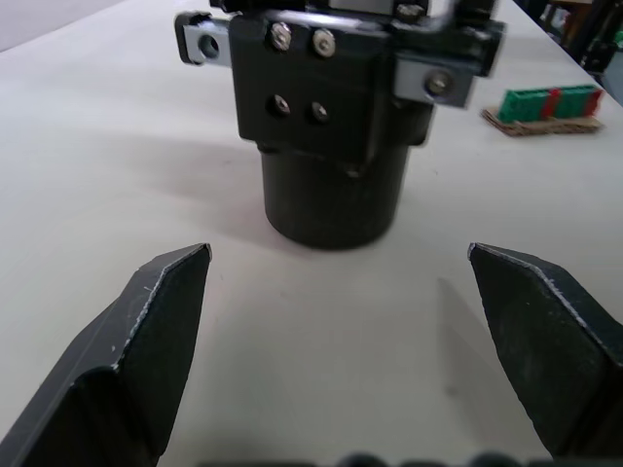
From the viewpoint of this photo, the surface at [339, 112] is 8.3 centimetres away.
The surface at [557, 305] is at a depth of 6.7 centimetres.
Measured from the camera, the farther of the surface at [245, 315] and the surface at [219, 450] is the surface at [245, 315].
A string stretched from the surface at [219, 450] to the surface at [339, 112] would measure 7.4 centimetres.
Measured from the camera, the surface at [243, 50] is 8.2 centimetres away.
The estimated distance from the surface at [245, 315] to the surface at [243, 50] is 6.5 centimetres.
